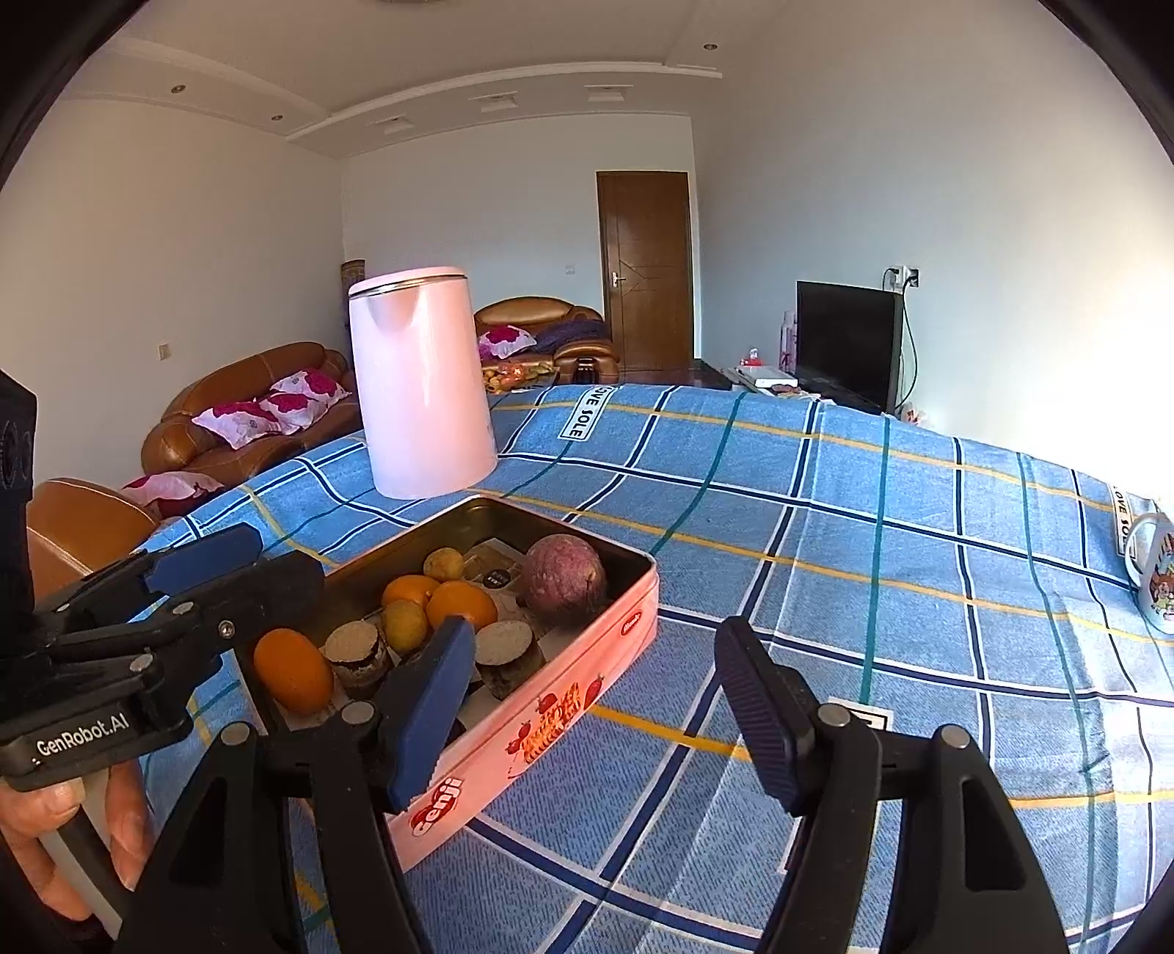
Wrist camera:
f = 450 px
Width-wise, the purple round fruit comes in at 4.3 cm.
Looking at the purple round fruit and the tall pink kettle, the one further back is the tall pink kettle.
